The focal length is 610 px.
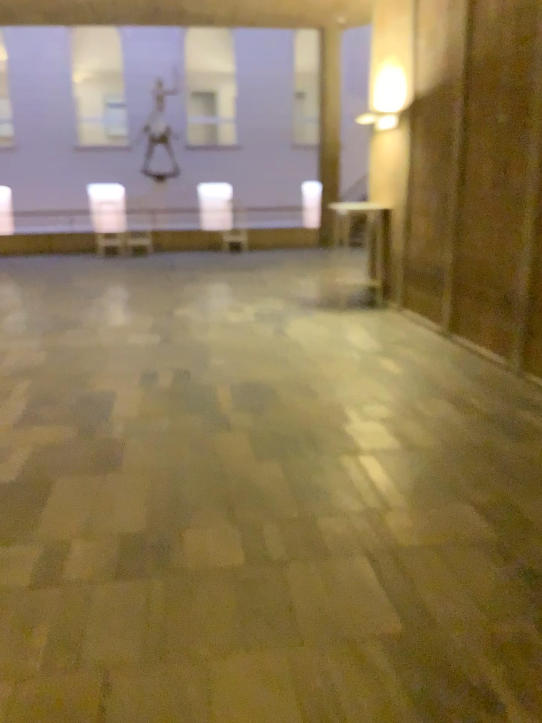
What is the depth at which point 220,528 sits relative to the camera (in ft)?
8.49

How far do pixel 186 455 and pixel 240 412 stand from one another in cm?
69

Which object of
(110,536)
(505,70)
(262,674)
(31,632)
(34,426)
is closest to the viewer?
(262,674)

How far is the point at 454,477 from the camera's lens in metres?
3.02

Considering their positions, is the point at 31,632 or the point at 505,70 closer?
the point at 31,632

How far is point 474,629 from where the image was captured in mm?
1977

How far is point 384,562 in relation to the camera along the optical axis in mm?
2340

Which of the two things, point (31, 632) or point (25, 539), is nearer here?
point (31, 632)

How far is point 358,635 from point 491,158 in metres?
3.90

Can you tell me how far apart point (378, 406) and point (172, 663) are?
2.44 m

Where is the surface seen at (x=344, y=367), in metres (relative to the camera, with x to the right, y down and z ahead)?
(0.59, 0.11, 4.85)

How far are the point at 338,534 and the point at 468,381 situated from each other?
2.35 metres

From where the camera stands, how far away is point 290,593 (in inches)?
85.2

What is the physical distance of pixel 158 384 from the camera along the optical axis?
4488 mm

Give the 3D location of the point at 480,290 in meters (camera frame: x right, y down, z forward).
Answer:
(1.70, -0.51, 4.96)

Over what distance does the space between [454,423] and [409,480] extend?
85 cm

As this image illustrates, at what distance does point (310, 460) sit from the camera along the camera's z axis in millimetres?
3238

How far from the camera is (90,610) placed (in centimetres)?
209

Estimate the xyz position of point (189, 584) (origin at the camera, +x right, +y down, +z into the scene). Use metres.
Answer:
(-0.29, 0.83, 2.21)

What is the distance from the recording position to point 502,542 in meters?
2.46

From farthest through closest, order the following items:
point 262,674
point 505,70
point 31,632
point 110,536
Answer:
point 505,70 > point 110,536 > point 31,632 > point 262,674

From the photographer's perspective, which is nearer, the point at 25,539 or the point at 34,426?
the point at 25,539

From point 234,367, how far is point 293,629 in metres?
3.00
